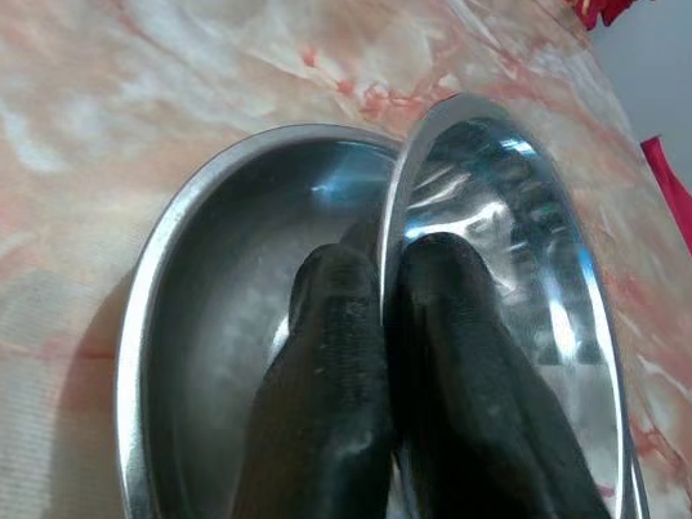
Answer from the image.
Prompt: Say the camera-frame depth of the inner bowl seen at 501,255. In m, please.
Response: Around 0.197 m.

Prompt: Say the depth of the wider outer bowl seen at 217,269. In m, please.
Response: Around 0.145 m.

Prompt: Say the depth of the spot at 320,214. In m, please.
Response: Around 0.181 m.

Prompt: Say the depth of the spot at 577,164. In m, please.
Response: Around 0.422 m.

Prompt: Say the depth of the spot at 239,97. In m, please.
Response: Around 0.208 m.

